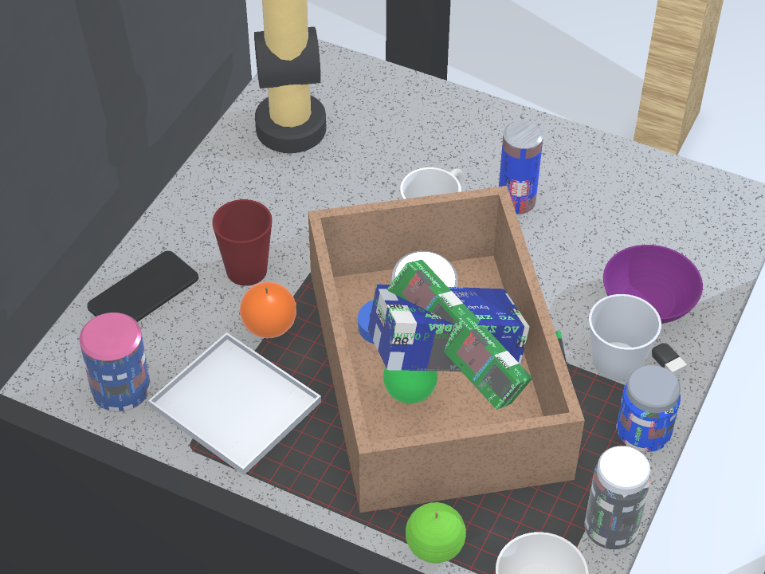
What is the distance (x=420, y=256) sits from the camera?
2.01 m

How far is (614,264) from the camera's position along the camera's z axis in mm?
2047

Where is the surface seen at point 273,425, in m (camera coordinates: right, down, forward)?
(-0.133, 0.169, 1.909)

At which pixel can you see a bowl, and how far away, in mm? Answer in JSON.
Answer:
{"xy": [655, 279], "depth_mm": 2065}

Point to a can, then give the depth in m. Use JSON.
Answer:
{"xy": [521, 163], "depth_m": 2.070}

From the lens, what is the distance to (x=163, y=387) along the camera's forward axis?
6.346ft

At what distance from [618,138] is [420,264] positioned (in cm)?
50.1

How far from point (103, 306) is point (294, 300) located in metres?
0.25

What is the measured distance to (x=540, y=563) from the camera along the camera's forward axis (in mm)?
1783

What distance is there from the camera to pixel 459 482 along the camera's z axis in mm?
1822

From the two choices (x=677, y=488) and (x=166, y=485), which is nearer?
(x=166, y=485)

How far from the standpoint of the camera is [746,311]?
10.396 feet

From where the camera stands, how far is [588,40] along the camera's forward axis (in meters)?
3.72

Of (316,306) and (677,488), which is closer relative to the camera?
(316,306)

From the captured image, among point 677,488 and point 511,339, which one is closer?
point 511,339

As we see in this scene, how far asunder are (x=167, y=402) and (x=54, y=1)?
51.3 cm

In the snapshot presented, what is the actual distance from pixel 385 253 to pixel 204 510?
36.06 inches

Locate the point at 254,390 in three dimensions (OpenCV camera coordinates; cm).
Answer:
(-15.9, 12.9, 194.4)

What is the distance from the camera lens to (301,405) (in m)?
1.93
